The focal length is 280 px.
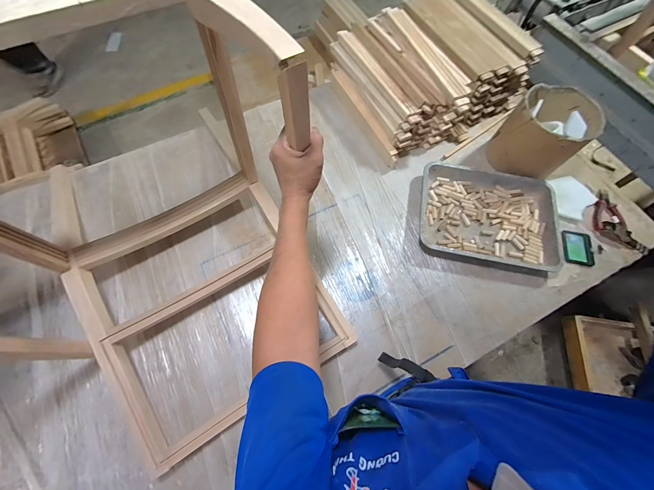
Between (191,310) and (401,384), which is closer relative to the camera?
(401,384)

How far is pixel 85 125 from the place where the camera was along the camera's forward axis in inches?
75.19

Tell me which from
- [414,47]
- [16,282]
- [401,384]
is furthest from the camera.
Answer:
[414,47]

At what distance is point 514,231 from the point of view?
820 millimetres

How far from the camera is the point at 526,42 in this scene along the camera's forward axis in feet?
2.866

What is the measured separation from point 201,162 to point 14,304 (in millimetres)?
585

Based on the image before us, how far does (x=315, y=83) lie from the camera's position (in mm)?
1913

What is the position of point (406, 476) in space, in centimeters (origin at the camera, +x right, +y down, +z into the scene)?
(6.5, 19.0, 23.1)

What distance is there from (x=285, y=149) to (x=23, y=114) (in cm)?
203.0

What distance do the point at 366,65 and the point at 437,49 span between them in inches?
8.51

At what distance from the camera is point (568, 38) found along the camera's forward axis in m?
1.106

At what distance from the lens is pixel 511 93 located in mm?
974

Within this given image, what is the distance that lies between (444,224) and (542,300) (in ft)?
1.063

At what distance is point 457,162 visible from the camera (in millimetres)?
920

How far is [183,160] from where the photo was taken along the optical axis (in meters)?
0.874

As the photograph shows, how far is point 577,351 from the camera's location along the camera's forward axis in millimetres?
1285

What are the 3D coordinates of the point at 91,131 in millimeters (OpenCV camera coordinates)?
(-1566, -759, 1879)

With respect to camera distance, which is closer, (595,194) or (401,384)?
(401,384)

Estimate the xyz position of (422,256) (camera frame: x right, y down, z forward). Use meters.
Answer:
(0.270, 0.034, 0.795)

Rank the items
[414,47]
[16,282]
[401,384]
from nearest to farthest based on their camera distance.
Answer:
[401,384], [16,282], [414,47]

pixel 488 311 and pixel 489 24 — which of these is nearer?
pixel 488 311

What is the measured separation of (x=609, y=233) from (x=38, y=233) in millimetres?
1632

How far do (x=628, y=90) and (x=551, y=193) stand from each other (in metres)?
0.620
